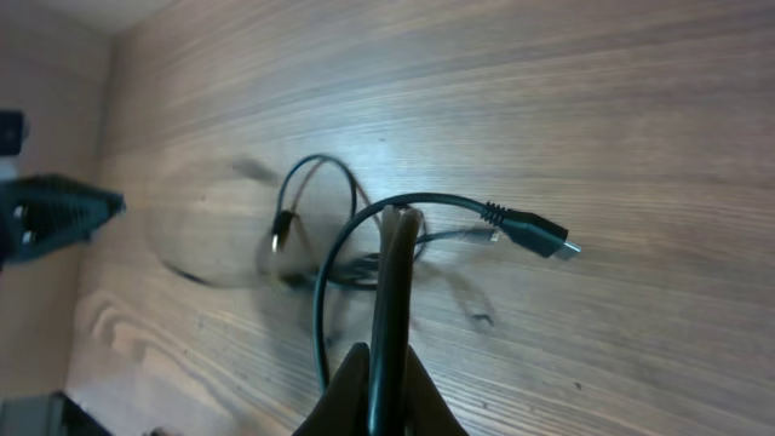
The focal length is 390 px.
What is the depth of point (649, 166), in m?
0.27
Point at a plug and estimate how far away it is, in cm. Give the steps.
Location: (528, 229)
Opposite edges: (486, 210), (577, 253)
Apparent size = √((577 − 486)² + (253 − 210)²) = 101 px
True size ≈ 7.8 cm
Distance from the camera = focal length × true size ÷ apparent size = 390 × 7.8 ÷ 101 = 30.1 cm
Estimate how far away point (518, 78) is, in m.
0.34
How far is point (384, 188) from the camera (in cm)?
40.4
